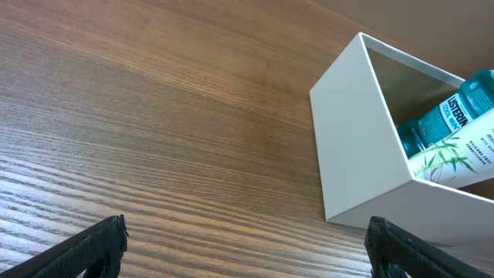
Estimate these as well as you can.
**Distance the end effector must still advance to come level with the bottle near (455, 108)? Report lengths in centimeters.**
21.3 cm

**How far apart sideways are the gripper tips and the bottle near (455, 108), and in what direction? Report lengths in centimeters.**
24.9 cm right

